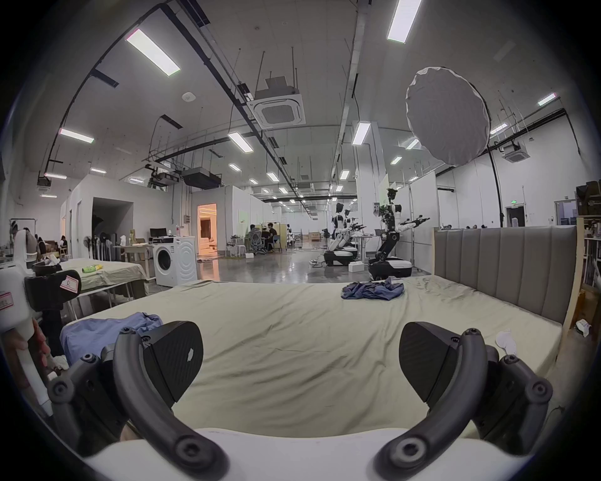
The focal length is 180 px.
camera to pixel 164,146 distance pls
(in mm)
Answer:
5850 mm
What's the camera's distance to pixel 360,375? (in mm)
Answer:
333 mm
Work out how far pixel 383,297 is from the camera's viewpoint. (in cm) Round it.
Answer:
82 cm
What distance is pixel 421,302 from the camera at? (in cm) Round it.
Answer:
71 cm
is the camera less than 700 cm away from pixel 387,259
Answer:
Yes
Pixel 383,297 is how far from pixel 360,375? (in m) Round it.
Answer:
0.56 m
